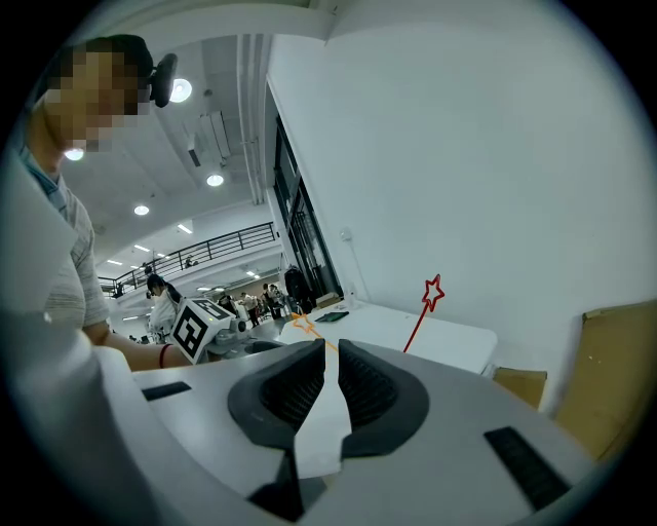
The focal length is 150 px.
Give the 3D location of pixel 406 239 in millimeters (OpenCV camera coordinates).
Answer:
(345, -107, 667)

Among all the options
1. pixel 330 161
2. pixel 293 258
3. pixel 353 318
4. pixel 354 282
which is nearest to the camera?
pixel 353 318

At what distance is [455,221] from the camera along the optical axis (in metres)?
0.432

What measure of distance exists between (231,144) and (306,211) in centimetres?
369.1

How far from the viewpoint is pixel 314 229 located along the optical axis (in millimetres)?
2492

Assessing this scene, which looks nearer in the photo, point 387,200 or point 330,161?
point 387,200

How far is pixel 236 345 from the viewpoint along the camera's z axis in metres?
0.189

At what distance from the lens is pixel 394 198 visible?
643 mm

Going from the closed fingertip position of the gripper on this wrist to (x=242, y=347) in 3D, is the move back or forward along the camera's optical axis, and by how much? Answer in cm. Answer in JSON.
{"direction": "forward", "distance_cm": 8.5}

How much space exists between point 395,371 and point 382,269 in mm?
877

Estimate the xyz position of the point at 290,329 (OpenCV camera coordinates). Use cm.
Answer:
(-28.0, 45.4, 100.1)

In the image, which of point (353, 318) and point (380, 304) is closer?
point (353, 318)

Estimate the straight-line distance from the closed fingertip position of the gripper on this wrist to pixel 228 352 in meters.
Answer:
0.155

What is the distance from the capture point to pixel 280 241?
5537 millimetres

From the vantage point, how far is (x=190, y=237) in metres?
4.883

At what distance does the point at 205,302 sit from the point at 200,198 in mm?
6982

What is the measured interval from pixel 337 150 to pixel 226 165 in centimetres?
540.1

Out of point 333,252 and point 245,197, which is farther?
point 245,197

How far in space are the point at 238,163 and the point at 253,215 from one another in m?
1.997

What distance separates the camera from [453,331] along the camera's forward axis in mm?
348

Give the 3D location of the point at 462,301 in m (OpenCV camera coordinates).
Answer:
(0.502, 0.146, 0.478)

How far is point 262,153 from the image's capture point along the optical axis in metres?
3.624

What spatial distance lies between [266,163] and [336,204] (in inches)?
167.93

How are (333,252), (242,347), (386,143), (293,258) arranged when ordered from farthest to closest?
(293,258)
(333,252)
(386,143)
(242,347)

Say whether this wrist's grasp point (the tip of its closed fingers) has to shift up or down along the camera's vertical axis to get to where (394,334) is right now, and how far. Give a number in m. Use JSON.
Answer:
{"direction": "down", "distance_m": 0.192}

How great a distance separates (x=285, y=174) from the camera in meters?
3.730

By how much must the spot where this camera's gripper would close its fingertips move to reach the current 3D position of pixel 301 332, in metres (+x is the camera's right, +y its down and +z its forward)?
(-0.165, 0.351, 0.747)
